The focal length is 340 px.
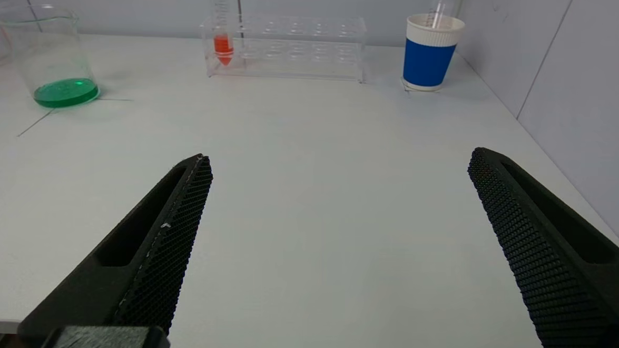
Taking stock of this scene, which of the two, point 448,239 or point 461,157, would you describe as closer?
point 448,239

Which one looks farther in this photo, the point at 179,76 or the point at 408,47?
the point at 179,76

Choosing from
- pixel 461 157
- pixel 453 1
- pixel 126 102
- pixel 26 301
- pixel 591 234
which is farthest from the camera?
pixel 453 1

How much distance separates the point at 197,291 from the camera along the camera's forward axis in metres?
0.24

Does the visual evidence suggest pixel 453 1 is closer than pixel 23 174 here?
No

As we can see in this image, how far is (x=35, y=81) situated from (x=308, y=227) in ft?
1.26

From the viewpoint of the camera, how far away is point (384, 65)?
576 mm

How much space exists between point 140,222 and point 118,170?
0.29m

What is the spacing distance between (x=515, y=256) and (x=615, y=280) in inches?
1.03

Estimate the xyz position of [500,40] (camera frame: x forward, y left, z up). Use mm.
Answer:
(495, -278, 195)

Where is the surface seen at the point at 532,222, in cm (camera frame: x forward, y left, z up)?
(8.7, -5.7, -1.3)

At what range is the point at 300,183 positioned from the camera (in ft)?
1.09

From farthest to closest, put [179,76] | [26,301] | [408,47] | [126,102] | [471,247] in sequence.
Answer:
[179,76] → [408,47] → [126,102] → [471,247] → [26,301]

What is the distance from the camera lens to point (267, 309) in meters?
0.23

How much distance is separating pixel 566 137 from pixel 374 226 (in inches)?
9.45

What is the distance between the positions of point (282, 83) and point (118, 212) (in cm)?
29.7

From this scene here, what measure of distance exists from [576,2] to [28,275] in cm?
54.6

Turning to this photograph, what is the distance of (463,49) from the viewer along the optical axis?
0.62 meters

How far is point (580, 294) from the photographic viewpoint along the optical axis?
70mm

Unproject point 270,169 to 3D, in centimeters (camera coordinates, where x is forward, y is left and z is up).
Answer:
(34.7, 3.9, 0.4)

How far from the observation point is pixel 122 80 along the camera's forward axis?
1.660 ft

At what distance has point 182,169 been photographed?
11.4 cm

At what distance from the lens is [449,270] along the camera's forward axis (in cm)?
25.6
